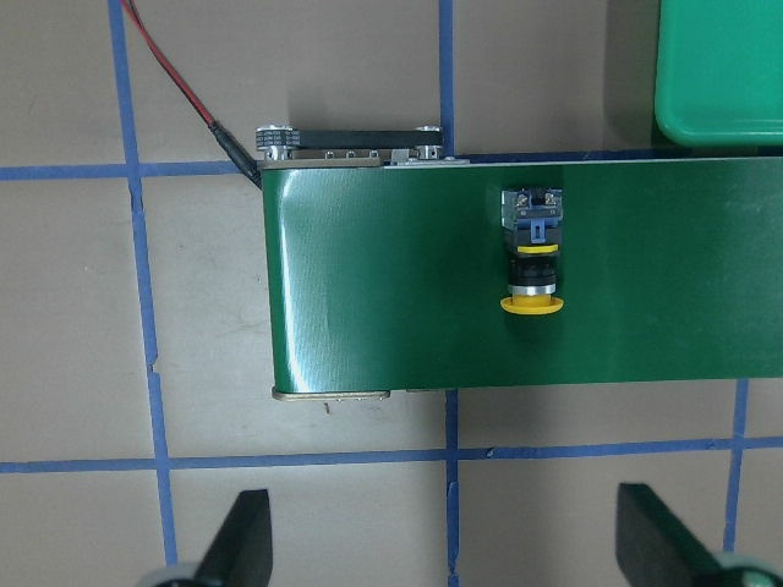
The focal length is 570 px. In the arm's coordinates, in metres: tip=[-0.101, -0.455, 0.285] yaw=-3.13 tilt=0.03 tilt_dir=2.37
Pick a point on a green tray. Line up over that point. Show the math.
Green tray: at (718, 91)
Spot straight below the gripper: (408, 337)
Error right in the picture ≈ 0.237 m
Error up in the picture ≈ 0.167 m
Picture right, in the arm's axes = (cos(yaw), sin(yaw)) = (cos(-3.13), sin(-3.13)) = (-1.000, -0.012)
Picture up, in the arm's axes = (-sin(yaw), cos(yaw)) = (0.012, -1.000)
Move = error right × picture right + error up × picture up = 0.237 × (-1.000, -0.012) + 0.167 × (0.012, -1.000) = (-0.235, -0.170) m
Goal = tip + move = (-0.101, -0.455) + (-0.235, -0.170) = (-0.336, -0.625) m
Length of the move = √((-0.235)² + (-0.170)²) = 0.290 m
Lined up already (within 0.02 m)? 0.290 ≥ 0.02, so no
